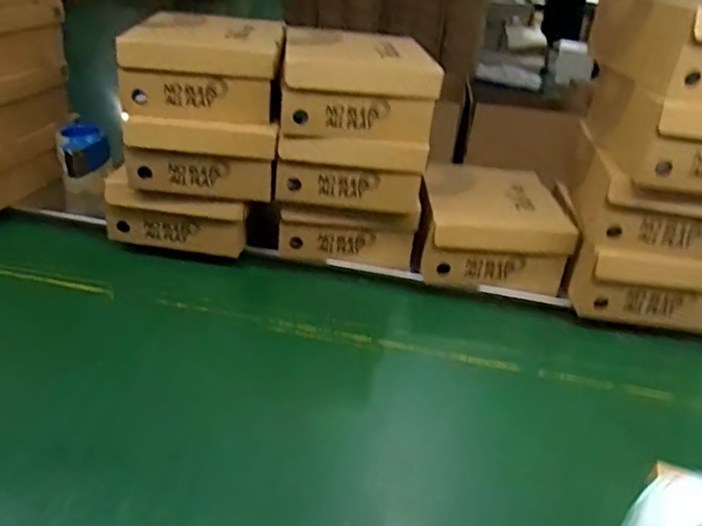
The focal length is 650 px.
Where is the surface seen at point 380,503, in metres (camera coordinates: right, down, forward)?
(0.035, 0.279, 0.756)

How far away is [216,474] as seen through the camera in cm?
74.1

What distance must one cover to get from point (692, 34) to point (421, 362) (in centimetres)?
58.2

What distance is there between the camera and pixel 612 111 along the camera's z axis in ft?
3.555

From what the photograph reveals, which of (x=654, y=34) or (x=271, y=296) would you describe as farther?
(x=271, y=296)

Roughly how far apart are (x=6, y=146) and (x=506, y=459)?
97.2cm

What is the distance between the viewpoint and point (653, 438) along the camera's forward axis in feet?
2.838

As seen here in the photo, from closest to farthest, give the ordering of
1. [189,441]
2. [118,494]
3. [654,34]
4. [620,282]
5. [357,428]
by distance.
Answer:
[118,494] → [189,441] → [357,428] → [654,34] → [620,282]

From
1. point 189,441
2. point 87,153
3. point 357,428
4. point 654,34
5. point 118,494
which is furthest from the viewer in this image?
point 87,153

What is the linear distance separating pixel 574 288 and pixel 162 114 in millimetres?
726

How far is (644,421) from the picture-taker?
0.893 meters

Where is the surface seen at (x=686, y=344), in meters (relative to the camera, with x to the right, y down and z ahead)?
(0.560, 0.135, 1.087)

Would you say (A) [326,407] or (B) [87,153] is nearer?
(A) [326,407]

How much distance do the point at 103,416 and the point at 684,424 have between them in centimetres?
76.0

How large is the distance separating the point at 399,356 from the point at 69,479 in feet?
1.563

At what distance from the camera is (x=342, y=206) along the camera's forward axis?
42.74 inches

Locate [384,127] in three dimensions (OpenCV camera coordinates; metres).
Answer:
(0.053, -0.213, 1.021)

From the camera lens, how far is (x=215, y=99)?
102.3cm

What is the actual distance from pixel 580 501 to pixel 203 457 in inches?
18.08

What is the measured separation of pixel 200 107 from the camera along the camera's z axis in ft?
3.372

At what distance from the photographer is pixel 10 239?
47.57 inches

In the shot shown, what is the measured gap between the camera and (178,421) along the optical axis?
0.789 metres

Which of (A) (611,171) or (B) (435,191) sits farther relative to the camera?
(B) (435,191)
